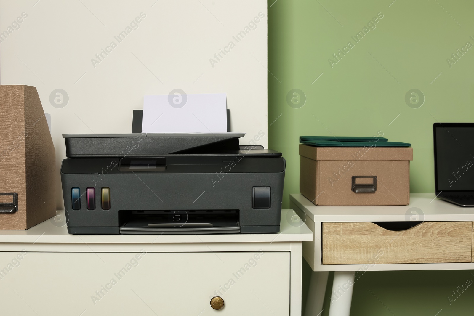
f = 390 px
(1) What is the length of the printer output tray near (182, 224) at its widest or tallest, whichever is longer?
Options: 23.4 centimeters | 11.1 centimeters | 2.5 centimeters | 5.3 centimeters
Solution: 23.4 centimeters
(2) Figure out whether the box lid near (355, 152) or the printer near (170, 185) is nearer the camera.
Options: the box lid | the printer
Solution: the printer
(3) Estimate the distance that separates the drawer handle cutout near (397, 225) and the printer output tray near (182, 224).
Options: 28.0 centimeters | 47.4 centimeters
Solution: 47.4 centimeters
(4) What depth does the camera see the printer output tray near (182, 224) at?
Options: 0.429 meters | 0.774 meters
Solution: 0.774 meters
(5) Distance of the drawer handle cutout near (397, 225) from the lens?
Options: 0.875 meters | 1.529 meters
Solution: 0.875 meters
